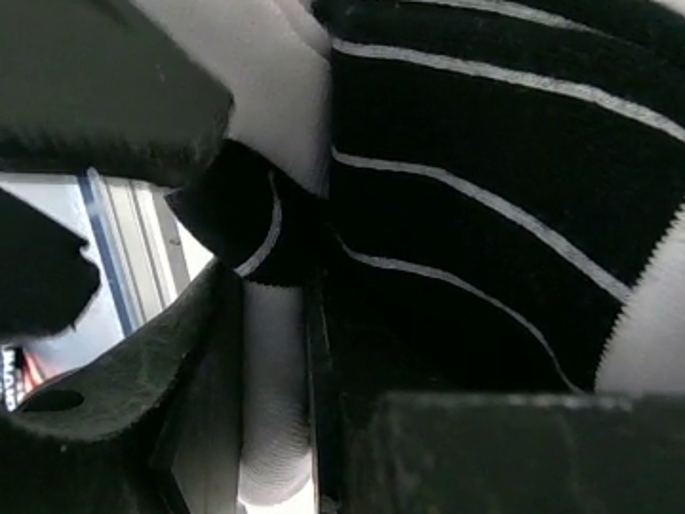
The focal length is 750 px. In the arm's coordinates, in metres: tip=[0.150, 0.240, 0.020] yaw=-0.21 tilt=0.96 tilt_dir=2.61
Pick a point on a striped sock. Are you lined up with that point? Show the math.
Striped sock: pixel (497, 187)
Where the gripper would land if lowered vertically: (326, 234)
Offset right in the image ≈ 0.049 m
Offset up in the image ≈ 0.047 m
Image right, in the arm's axes = (cos(yaw), sin(yaw)) = (cos(-0.21), sin(-0.21)) = (0.978, -0.208)
Image up, in the arm's axes = (-sin(yaw), cos(yaw)) = (0.208, 0.978)
Move = offset right * image right + offset up * image up = 0.049 * (0.978, -0.208) + 0.047 * (0.208, 0.978) = (0.058, 0.036) m
Target = tip + move = (0.150, 0.240) + (0.058, 0.036) = (0.208, 0.276) m
Length of the move = sqrt(0.058^2 + 0.036^2) = 0.068 m
Lined up (within 0.02 m)? 0.068 >= 0.02, so no
